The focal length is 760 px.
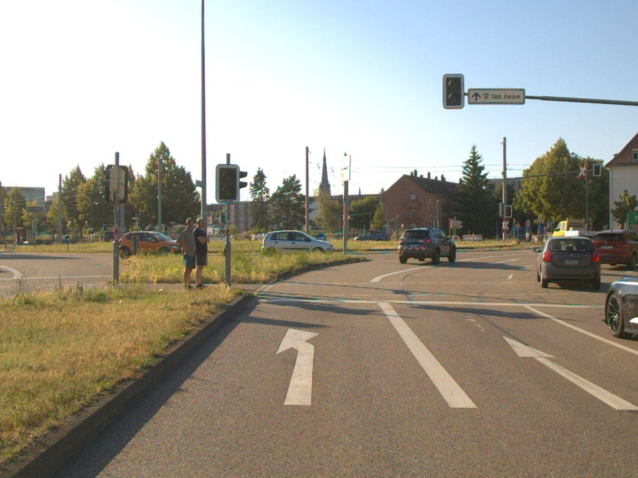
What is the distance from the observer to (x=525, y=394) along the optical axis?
7.34 meters

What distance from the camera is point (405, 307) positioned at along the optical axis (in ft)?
50.6

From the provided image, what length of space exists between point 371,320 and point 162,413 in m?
7.39

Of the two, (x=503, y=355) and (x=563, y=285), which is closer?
(x=503, y=355)

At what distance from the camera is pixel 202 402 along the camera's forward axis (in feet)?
22.2

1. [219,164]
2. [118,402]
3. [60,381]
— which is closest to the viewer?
[118,402]

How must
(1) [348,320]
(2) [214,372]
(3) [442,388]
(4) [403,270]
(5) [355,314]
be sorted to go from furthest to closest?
1. (4) [403,270]
2. (5) [355,314]
3. (1) [348,320]
4. (2) [214,372]
5. (3) [442,388]

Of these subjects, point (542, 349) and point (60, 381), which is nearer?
point (60, 381)

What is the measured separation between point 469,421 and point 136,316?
6845 mm

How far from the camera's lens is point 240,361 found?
8934mm

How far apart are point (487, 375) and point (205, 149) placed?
19.2 meters

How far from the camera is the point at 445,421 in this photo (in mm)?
6208

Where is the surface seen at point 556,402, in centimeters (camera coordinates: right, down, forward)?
(220, 144, 699)

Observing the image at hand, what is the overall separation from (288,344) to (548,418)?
183 inches

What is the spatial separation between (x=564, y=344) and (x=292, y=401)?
17.4 feet

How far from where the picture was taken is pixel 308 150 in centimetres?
7020

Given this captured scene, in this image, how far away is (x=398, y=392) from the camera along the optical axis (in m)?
7.34

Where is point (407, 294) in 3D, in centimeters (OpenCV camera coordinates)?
(218, 131, 1868)

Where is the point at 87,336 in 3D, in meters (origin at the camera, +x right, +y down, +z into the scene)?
(-2.91, 1.17, 9.61)

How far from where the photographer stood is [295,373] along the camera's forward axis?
8297 mm

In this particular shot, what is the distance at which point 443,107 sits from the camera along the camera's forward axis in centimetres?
2278

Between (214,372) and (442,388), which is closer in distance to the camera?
(442,388)

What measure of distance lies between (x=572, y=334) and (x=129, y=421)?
26.0 feet
